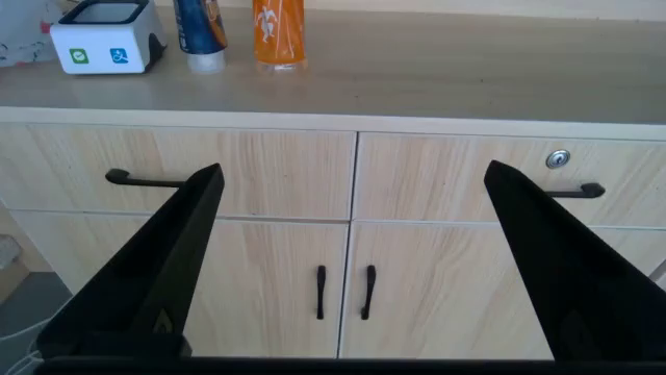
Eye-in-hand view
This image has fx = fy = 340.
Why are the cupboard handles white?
They aren't white; they're black.

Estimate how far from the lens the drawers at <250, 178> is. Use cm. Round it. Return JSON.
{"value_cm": 40}

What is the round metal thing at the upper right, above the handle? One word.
Lock

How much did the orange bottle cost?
Can't tell from the photo.

